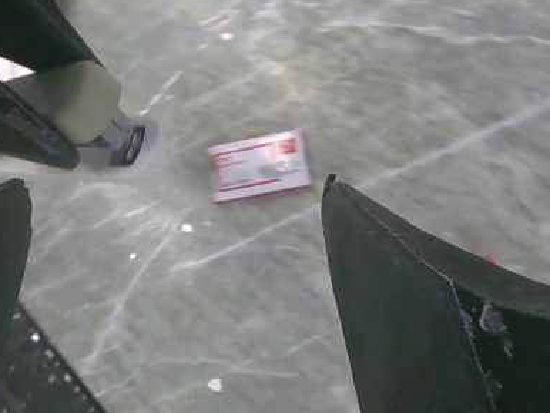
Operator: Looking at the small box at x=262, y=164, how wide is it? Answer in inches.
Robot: Around 1.5in, I'd say.
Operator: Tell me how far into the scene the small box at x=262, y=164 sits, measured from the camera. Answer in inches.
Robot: 15.0in from the camera.
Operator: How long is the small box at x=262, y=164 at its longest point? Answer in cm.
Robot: It's 6.3cm long.
